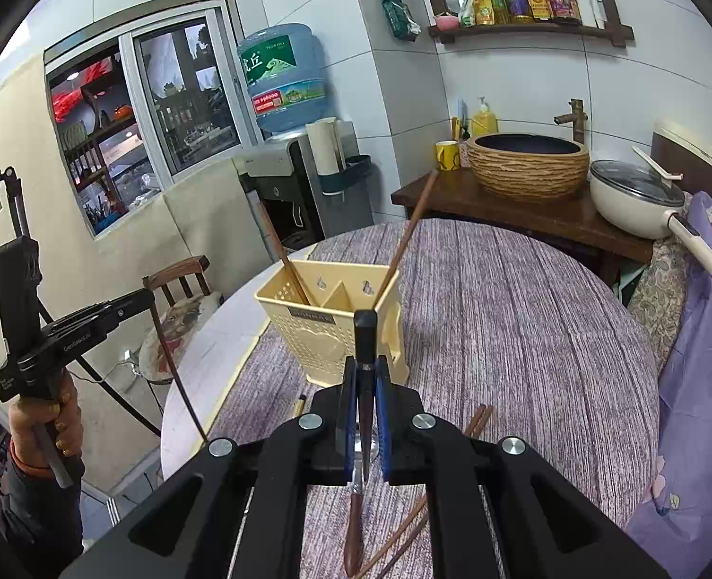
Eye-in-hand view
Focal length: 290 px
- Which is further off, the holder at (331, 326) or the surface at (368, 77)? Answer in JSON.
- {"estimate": "surface at (368, 77)"}
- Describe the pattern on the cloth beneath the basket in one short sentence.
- The cloth has fine, streaky grey and dark lines running along it.
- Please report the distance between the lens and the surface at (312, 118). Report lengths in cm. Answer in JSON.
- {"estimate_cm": 85.1}
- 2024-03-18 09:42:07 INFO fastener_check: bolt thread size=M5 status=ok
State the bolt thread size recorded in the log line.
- M5
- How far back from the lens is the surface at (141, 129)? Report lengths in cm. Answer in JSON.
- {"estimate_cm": 69.0}
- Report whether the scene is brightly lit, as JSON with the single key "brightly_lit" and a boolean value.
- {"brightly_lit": true}
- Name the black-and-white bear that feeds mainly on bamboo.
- Giant panda
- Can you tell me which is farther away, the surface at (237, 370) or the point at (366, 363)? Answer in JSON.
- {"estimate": "surface at (237, 370)"}
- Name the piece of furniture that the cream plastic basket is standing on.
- A round table
